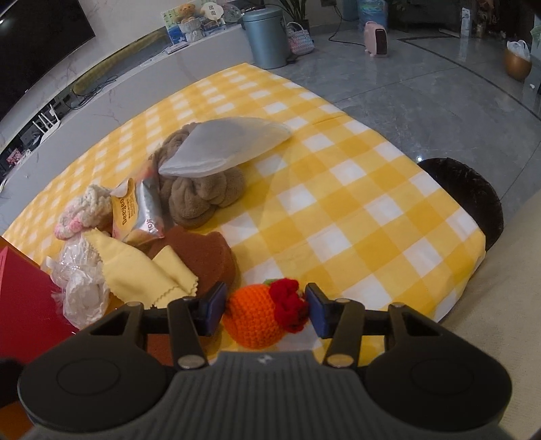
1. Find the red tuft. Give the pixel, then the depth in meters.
<288, 306>, 0.12 metres
